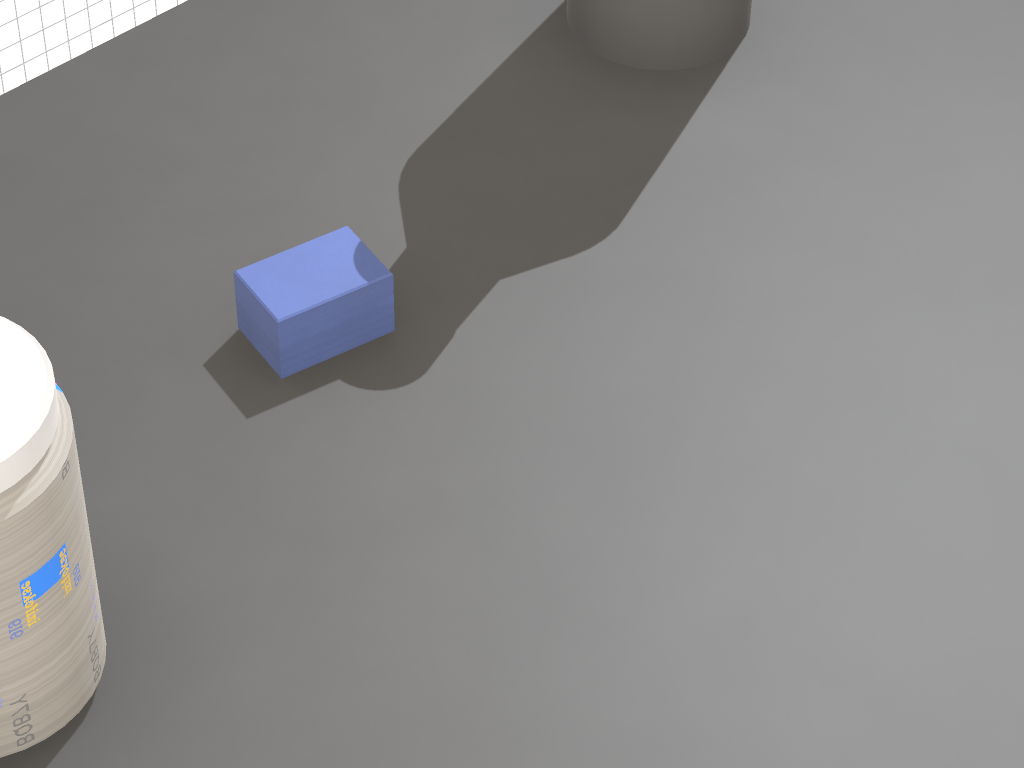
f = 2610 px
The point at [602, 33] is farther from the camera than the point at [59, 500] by 0.303 meters.
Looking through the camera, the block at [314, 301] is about 0.908 meters away.
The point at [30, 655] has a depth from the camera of 0.770 meters.
